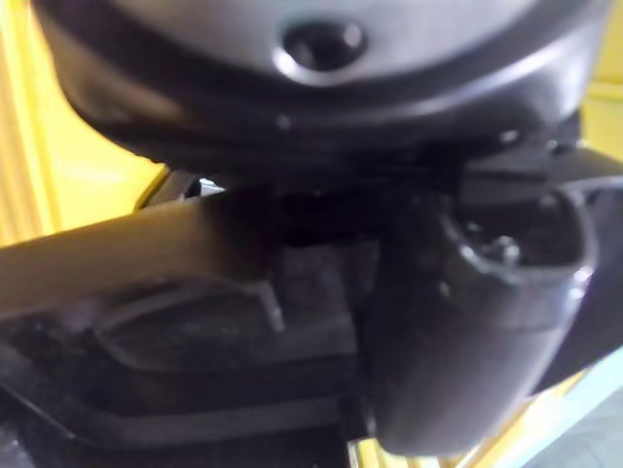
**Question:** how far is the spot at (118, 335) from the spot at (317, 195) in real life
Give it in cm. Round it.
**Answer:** 6

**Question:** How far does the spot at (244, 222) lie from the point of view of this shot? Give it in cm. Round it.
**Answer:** 7

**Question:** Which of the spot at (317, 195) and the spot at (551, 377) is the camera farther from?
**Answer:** spot at (551, 377)

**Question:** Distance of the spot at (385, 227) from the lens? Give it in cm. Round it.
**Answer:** 6

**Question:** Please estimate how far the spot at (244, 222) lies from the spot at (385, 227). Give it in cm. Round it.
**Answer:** 3

